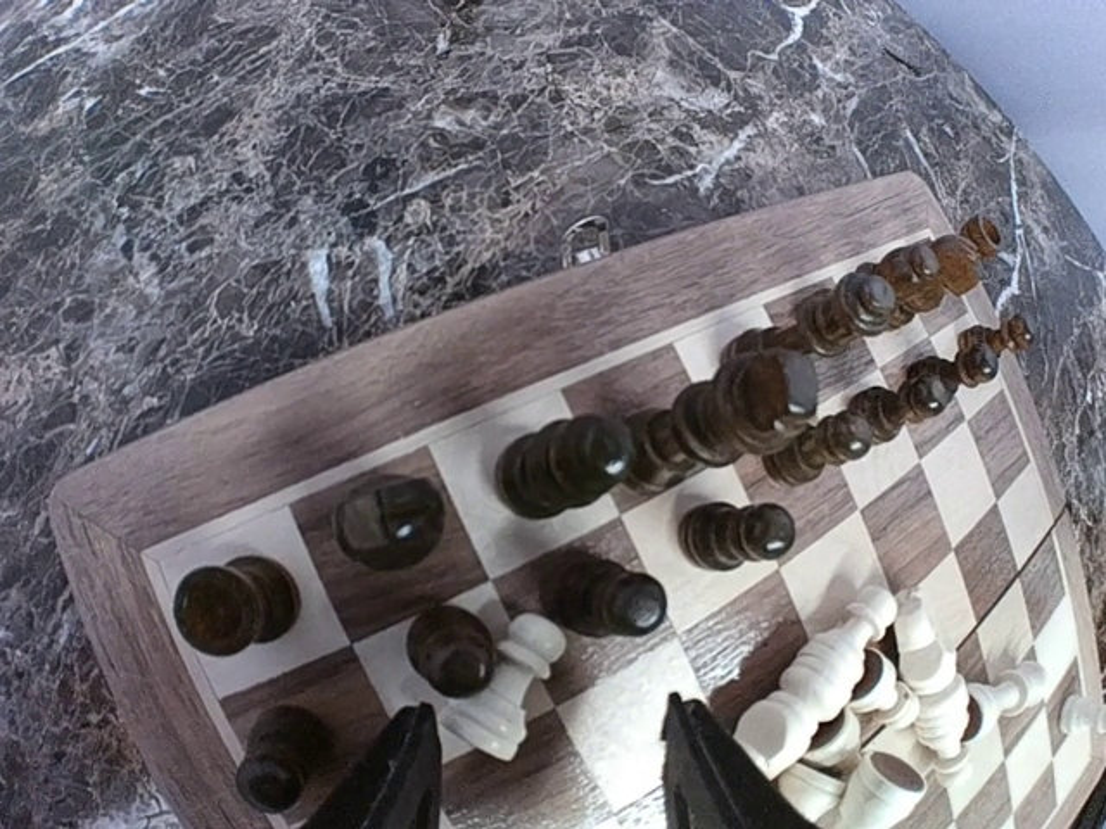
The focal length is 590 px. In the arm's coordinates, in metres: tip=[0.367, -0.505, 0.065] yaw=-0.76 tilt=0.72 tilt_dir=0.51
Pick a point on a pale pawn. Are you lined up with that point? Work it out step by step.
Pale pawn: pixel (489, 721)
Going straight down, the gripper lands at: (528, 708)
Offset right in the image ≈ -0.010 m
Offset up in the image ≈ 0.000 m
Image right, in the arm's axes = (cos(yaw), sin(yaw)) = (cos(-0.76), sin(-0.76)) = (0.725, -0.689)
Image up, in the arm's axes = (-sin(yaw), cos(yaw)) = (0.689, 0.725)
Move = offset right · image right + offset up · image up = -0.010 · (0.725, -0.689) + 0.000 · (0.689, 0.725) = (-0.007, 0.007) m
Target = tip + move = (0.367, -0.505) + (-0.007, 0.007) = (0.360, -0.498) m
Length of the move = √((-0.007)² + 0.007²) = 0.010 m
Lined up (within 0.02 m)? 0.010 < 0.02, so yes
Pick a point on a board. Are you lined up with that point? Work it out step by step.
Board: pixel (951, 510)
Going straight down, the gripper lands at: (528, 708)
Offset right in the image ≈ 0.130 m
Offset up in the image ≈ 0.038 m
Image right, in the arm's axes = (cos(yaw), sin(yaw)) = (cos(-0.76), sin(-0.76)) = (0.725, -0.689)
Image up, in the arm's axes = (-sin(yaw), cos(yaw)) = (0.689, 0.725)
Move = offset right · image right + offset up · image up = 0.130 · (0.725, -0.689) + 0.038 · (0.689, 0.725) = (0.120, -0.062) m
Target = tip + move = (0.367, -0.505) + (0.120, -0.062) = (0.487, -0.567) m
Length of the move = √(0.120² + (-0.062)²) = 0.135 m
Lined up (within 0.02 m)? 0.135 ≥ 0.02, so no
